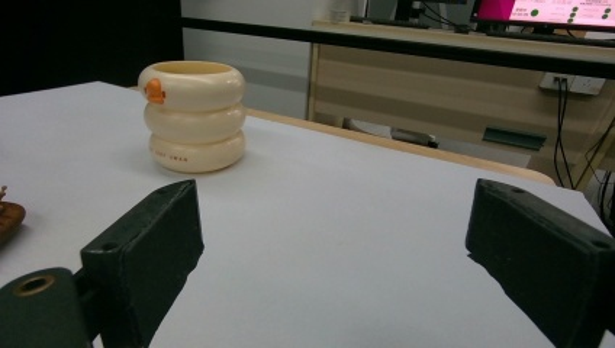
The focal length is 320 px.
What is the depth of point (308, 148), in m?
0.405
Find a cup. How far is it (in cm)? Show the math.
Location: (196, 118)
Opposite edges: (145, 119), (245, 114)
Size in pixels = √((245 - 145)² + (119 - 114)²) = 100 px
Real size ≈ 9.6 cm
Distance = focal length × real size / size in pixels = 320 × 9.6 / 100 = 30.7 cm
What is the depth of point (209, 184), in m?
0.306
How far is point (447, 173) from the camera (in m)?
0.370
